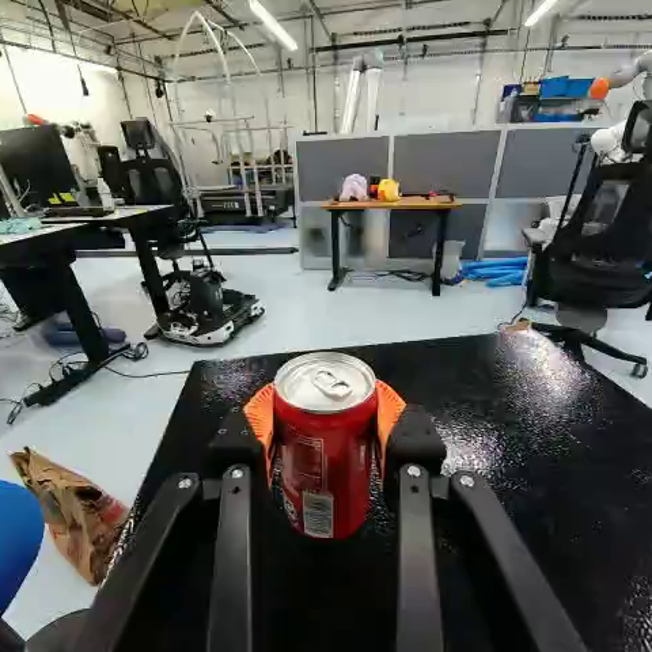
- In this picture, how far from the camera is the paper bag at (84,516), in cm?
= 79.9
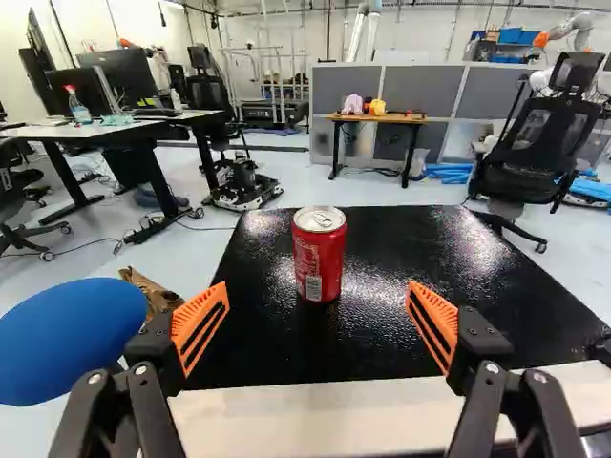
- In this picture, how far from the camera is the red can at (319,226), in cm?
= 22.7
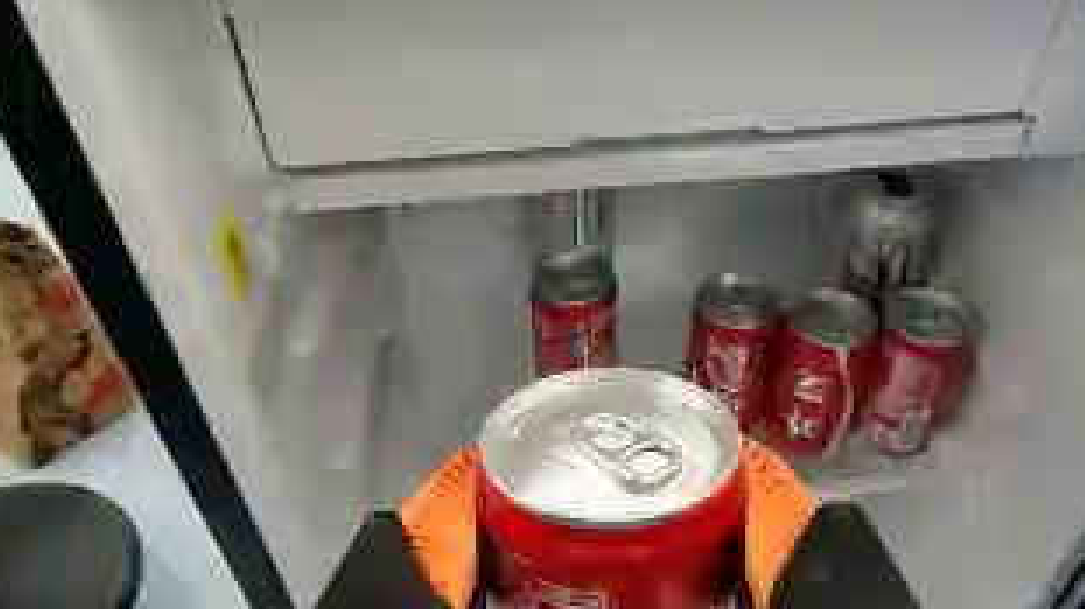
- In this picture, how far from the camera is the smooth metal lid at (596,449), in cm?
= 17.9
